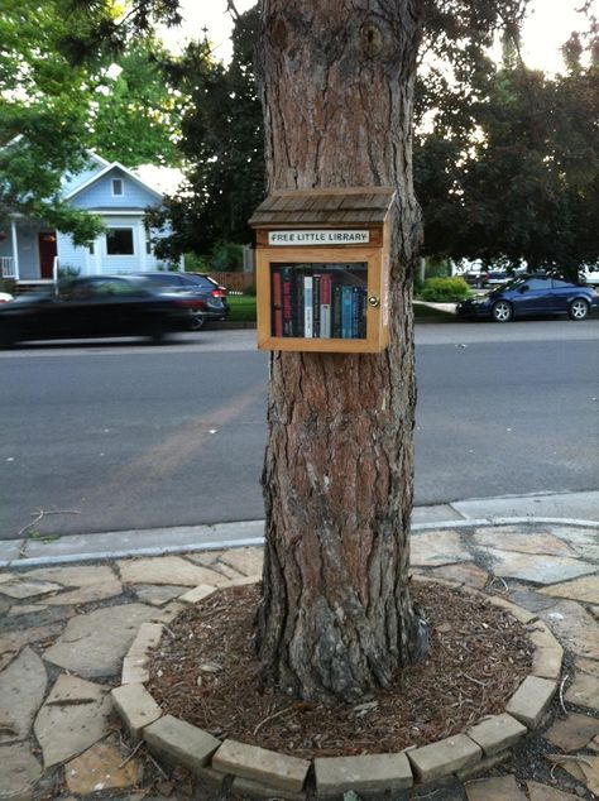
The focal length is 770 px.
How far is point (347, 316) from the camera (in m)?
2.502
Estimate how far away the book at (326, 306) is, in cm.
251.8
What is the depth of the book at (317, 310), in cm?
252.1
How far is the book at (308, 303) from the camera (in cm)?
252.9
